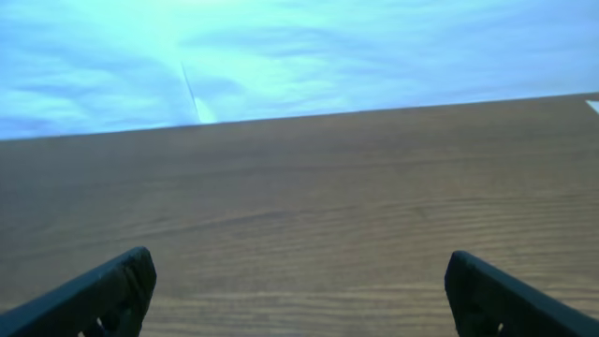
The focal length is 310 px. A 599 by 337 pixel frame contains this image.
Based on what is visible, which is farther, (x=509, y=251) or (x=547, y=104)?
(x=547, y=104)

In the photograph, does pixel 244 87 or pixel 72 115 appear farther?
pixel 72 115

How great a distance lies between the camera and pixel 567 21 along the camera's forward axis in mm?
520

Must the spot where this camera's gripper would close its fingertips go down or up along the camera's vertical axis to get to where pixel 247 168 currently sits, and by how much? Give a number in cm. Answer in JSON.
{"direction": "up", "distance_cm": 3.7}

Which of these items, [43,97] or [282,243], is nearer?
[282,243]

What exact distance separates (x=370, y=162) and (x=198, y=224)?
282 mm

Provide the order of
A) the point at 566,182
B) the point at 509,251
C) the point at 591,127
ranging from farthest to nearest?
the point at 591,127 > the point at 566,182 > the point at 509,251

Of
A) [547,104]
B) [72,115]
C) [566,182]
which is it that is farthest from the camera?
[72,115]

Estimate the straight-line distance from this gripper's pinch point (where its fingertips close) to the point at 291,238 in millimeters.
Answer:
304

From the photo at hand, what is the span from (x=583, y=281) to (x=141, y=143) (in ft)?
2.304

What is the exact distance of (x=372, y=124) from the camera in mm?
591

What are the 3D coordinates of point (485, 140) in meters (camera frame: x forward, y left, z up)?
(0.520, -0.320, 0.053)

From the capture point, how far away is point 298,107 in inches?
24.52

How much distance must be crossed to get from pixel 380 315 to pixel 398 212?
149 mm

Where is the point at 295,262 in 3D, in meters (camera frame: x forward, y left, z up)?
(0.369, 0.003, -0.109)

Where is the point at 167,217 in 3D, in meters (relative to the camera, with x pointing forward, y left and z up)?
(0.447, 0.191, -0.067)

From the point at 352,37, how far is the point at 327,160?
22.1 cm

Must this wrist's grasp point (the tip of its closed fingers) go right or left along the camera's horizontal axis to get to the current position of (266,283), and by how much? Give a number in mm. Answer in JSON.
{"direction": "left", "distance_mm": 37}

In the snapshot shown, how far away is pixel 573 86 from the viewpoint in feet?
1.968

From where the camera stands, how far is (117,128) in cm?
65.6

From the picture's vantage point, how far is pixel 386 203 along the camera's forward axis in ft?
1.411

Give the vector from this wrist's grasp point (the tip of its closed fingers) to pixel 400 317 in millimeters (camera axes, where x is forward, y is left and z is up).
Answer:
(209, -103, -117)

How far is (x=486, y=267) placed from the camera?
83 mm

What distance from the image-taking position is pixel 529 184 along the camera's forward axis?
433 mm

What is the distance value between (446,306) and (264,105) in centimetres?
46.7

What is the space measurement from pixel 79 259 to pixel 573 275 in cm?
58.8

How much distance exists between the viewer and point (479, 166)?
0.474m
